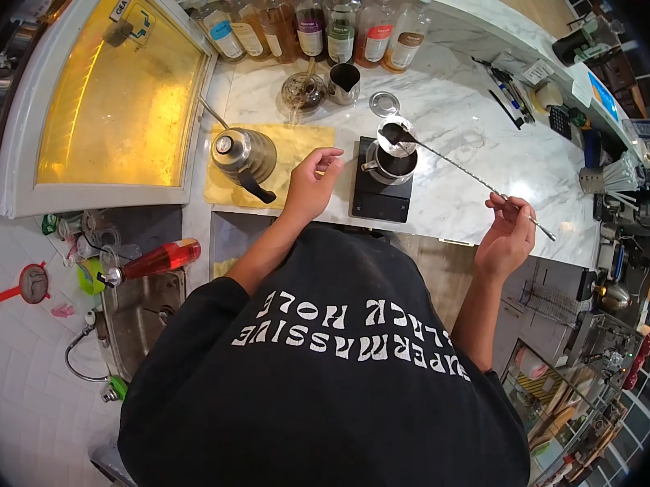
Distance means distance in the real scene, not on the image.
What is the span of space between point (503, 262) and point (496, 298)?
69 millimetres

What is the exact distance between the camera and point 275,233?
39.2 cm

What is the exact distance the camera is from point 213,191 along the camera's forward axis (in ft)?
1.856

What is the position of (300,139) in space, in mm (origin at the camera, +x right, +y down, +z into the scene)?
(-54, -244, 547)

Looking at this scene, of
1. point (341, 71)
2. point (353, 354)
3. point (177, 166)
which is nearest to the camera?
point (353, 354)

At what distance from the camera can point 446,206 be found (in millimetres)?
566

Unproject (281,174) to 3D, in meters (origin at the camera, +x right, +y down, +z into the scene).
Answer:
(-0.101, -0.160, 0.559)

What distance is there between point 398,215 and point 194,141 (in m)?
0.523

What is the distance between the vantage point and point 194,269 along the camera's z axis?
0.603 meters

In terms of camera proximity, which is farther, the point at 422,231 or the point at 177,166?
the point at 422,231

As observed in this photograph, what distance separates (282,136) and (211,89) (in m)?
0.266

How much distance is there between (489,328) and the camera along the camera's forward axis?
311mm

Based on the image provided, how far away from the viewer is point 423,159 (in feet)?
1.814

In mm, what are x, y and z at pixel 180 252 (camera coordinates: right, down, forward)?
(-334, 18, 510)

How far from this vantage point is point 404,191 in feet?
1.759

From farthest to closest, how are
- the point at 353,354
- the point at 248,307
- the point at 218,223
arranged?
the point at 218,223 → the point at 248,307 → the point at 353,354

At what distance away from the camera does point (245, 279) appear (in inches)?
14.76

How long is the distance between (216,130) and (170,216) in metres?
0.254

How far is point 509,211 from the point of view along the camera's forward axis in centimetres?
27.9

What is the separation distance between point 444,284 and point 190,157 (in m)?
1.511

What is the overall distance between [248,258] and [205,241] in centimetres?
27.1
